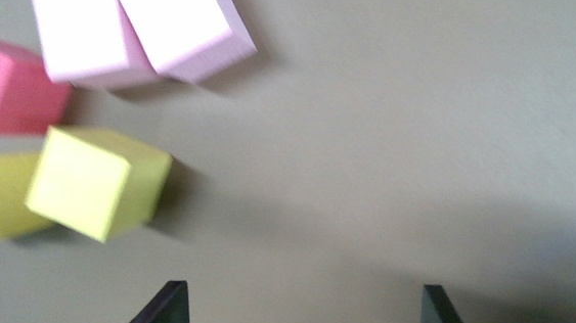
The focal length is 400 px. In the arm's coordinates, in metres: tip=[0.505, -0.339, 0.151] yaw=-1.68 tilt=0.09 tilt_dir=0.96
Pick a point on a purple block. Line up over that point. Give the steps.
Purple block: at (180, 9)
Spot straight below the gripper: (334, 222)
Error right in the picture ~ -0.095 m
Error up in the picture ~ 0.156 m
Picture right, in the arm's axes = (cos(yaw), sin(yaw)) = (cos(-1.68), sin(-1.68)) = (-0.109, -0.994)
Picture up, in the arm's axes = (-sin(yaw), cos(yaw)) = (0.994, -0.109)
Move = error right * picture right + error up * picture up = -0.095 * (-0.109, -0.994) + 0.156 * (0.994, -0.109) = (0.165, 0.077) m
Goal = tip + move = (0.505, -0.339) + (0.165, 0.077) = (0.670, -0.262) m
Distance to move = sqrt(0.165**2 + 0.077**2) = 0.182 m
Lined up before the move (within 0.02 m)? 0.182 >= 0.02, so no
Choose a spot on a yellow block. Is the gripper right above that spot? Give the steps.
Yellow block: at (98, 180)
Spot straight below the gripper: (334, 222)
Error right in the picture ~ -0.157 m
Error up in the picture ~ 0.043 m
Picture right, in the arm's axes = (cos(yaw), sin(yaw)) = (cos(-1.68), sin(-1.68)) = (-0.109, -0.994)
Picture up, in the arm's axes = (-sin(yaw), cos(yaw)) = (0.994, -0.109)
Move = error right * picture right + error up * picture up = -0.157 * (-0.109, -0.994) + 0.043 * (0.994, -0.109) = (0.060, 0.151) m
Goal = tip + move = (0.505, -0.339) + (0.060, 0.151) = (0.565, -0.188) m
Distance to move = sqrt(0.060**2 + 0.151**2) = 0.162 m
Lined up (within 0.02 m)? 0.162 >= 0.02, so no
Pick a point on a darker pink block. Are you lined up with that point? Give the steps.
Darker pink block: at (33, 103)
Spot straight below the gripper: (334, 222)
Error right in the picture ~ -0.232 m
Error up in the picture ~ 0.100 m
Picture right, in the arm's axes = (cos(yaw), sin(yaw)) = (cos(-1.68), sin(-1.68)) = (-0.109, -0.994)
Picture up, in the arm's axes = (-sin(yaw), cos(yaw)) = (0.994, -0.109)
Move = error right * picture right + error up * picture up = -0.232 * (-0.109, -0.994) + 0.100 * (0.994, -0.109) = (0.125, 0.220) m
Goal = tip + move = (0.505, -0.339) + (0.125, 0.220) = (0.630, -0.119) m
Distance to move = sqrt(0.125**2 + 0.220**2) = 0.253 m
Lined up (within 0.02 m)? 0.253 >= 0.02, so no
